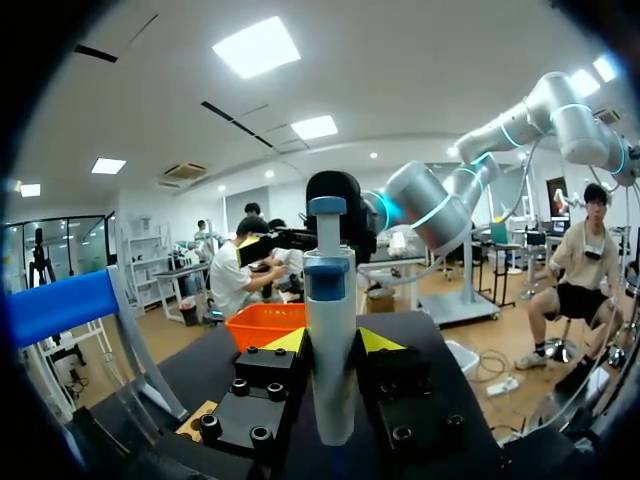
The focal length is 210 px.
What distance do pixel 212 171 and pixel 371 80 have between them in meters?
3.616

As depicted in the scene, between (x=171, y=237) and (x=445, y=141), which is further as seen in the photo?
(x=171, y=237)

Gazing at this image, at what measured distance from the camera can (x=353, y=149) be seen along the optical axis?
3.691m

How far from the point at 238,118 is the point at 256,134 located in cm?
59.1

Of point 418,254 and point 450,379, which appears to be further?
point 418,254

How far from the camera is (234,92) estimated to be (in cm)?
161.0

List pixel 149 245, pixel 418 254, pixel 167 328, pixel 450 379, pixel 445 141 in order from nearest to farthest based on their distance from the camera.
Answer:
pixel 450 379 < pixel 418 254 < pixel 167 328 < pixel 445 141 < pixel 149 245

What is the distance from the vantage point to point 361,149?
369.7 cm

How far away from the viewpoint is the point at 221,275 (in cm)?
135.9

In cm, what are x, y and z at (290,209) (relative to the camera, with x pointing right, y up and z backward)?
(-105.5, 107.8, -556.1)

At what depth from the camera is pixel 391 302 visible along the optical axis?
2139 mm

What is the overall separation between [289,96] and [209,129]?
1198 mm

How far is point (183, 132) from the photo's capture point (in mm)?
2008

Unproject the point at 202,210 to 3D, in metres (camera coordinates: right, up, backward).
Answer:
(-3.729, 1.150, -5.347)

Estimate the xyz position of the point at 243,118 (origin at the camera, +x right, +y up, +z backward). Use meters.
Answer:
(-1.113, 1.692, -2.191)

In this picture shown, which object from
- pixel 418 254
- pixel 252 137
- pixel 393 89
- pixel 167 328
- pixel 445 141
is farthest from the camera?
pixel 445 141

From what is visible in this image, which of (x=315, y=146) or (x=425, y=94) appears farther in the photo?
(x=315, y=146)

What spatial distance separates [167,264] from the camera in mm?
3948

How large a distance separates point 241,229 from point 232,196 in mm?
5164

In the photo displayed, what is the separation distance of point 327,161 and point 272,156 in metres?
1.215

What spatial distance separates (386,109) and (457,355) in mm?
2920

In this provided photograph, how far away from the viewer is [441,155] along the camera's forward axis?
4.054 meters

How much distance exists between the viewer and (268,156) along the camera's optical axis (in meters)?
3.729
